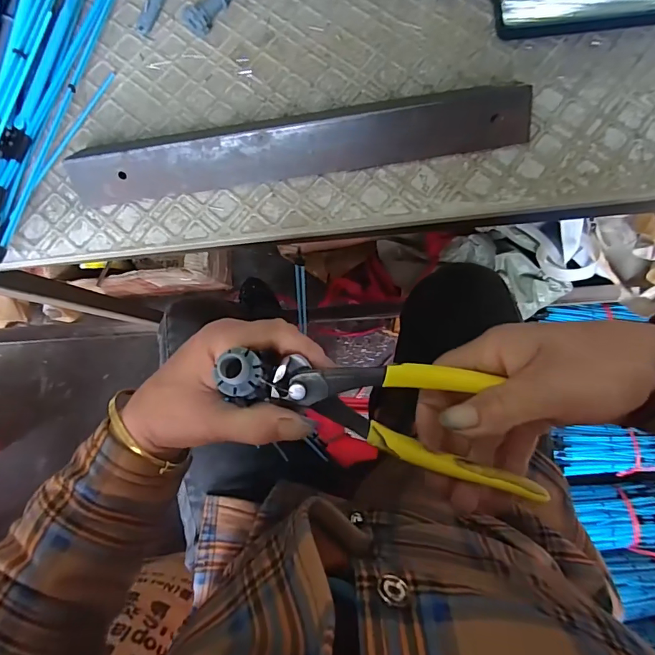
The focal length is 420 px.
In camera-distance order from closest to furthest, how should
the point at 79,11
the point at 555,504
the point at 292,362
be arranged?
the point at 292,362
the point at 79,11
the point at 555,504

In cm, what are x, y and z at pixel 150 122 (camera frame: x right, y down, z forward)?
(-13.4, -15.7, 31.0)

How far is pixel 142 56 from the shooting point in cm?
31.5

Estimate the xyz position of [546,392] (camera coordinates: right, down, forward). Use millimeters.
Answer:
(103, 30, 204)

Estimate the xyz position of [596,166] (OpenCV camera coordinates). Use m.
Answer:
(0.179, -0.108, 0.277)

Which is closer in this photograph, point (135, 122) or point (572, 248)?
point (135, 122)

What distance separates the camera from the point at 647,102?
27.8 centimetres

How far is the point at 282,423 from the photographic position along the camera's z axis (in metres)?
0.232

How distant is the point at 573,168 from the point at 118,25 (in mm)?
361

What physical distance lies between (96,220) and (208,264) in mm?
619

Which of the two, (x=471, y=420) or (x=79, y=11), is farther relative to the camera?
(x=79, y=11)

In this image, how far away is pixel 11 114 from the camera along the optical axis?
0.288 metres

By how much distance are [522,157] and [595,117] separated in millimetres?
56

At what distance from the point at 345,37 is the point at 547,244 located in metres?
0.671

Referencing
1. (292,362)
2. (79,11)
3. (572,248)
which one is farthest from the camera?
(572,248)

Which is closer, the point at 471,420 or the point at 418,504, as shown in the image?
the point at 471,420

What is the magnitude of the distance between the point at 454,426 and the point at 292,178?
0.643 feet

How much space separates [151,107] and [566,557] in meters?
0.492

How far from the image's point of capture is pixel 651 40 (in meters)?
0.281

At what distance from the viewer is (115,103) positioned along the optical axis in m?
0.314

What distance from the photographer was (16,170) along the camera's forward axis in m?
0.299

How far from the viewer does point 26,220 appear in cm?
30.6

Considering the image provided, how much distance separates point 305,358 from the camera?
23.9 centimetres
